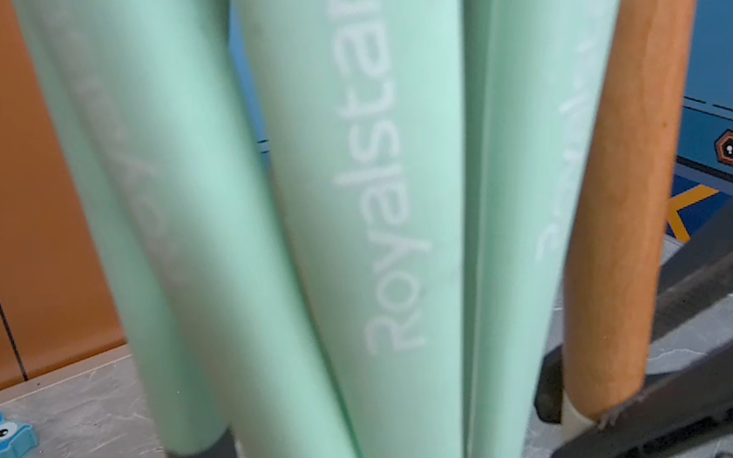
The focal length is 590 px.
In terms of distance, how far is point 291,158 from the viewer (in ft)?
0.18

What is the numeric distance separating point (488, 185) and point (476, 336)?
0.77 inches

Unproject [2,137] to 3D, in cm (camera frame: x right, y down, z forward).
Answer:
(-29.3, -6.9, 49.7)

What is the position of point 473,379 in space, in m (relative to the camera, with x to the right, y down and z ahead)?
(0.014, 0.019, 0.076)

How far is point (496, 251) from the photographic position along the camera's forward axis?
2.64 inches

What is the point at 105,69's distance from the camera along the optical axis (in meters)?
0.05

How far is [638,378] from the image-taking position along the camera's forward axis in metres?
0.10

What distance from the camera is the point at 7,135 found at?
0.50 meters

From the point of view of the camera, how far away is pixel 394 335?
62 mm

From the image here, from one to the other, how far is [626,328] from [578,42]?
0.05m

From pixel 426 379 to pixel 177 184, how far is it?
33mm

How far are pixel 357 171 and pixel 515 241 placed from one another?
0.074ft

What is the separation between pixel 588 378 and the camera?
0.10m

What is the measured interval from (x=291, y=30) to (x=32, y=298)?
59.2 cm

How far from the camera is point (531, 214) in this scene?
6.5cm

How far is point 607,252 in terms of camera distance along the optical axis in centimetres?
8.6

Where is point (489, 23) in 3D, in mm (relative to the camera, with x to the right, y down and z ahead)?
(12, -19, 58)

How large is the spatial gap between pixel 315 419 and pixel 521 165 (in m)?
0.03
